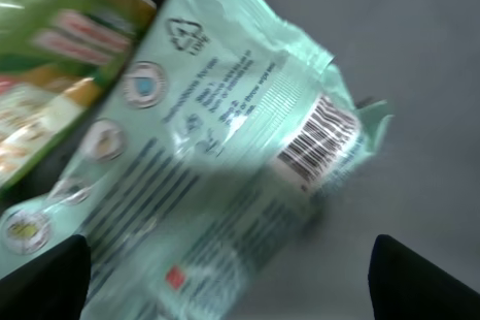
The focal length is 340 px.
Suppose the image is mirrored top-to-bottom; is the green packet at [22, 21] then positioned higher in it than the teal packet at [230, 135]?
no
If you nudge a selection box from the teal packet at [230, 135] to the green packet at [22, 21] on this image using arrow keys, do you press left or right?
left
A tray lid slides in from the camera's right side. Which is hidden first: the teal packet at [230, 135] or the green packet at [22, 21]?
the teal packet
